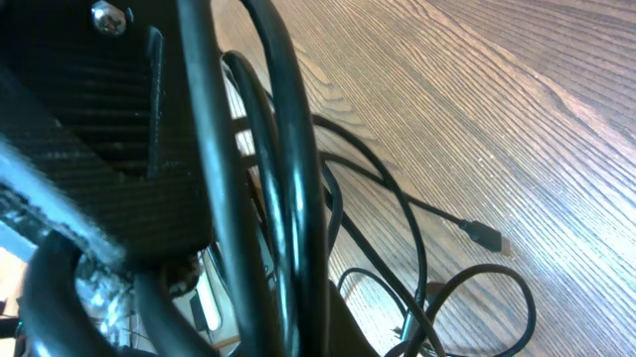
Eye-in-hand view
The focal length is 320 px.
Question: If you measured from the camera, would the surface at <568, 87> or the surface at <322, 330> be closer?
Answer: The surface at <322, 330>, it seems.

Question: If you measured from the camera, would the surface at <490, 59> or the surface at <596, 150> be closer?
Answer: The surface at <596, 150>, it seems.

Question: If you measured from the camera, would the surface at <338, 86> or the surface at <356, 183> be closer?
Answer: The surface at <356, 183>, it seems.

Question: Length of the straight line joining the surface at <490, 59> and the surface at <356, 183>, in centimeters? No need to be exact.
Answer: Roughly 20 centimetres in a straight line.

